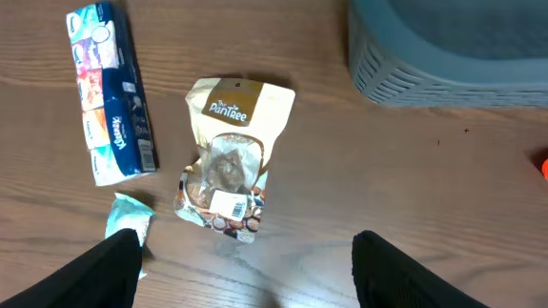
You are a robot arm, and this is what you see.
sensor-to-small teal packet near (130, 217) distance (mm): 424
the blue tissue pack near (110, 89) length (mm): 265
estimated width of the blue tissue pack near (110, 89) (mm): 91
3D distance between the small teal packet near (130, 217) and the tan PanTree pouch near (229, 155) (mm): 161
